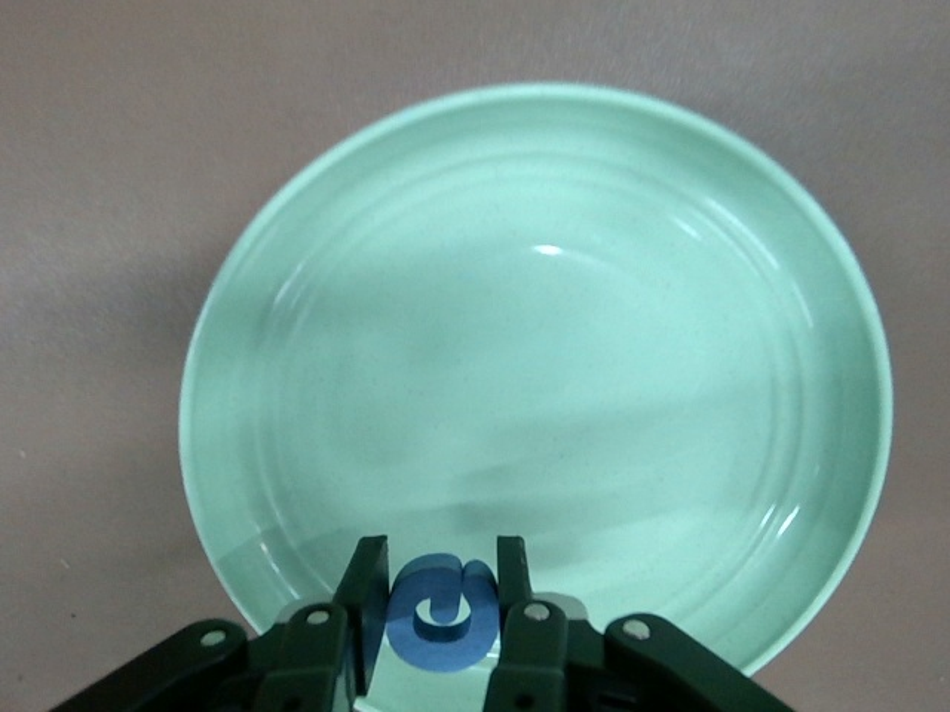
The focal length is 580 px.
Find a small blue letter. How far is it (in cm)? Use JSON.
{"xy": [443, 611], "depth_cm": 14.6}
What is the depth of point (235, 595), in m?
0.17
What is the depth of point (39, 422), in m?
0.18
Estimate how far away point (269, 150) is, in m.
0.17
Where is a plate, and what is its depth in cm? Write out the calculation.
Pixel: (594, 297)
Edge pixels: (192, 338), (890, 399)
Apparent size = √((890 - 192)² + (399 - 338)²) = 701 px
Physical size ≈ 18.8 cm
Distance = focal length · physical size / apparent size = 580 · 18.8 / 701 = 15.6 cm
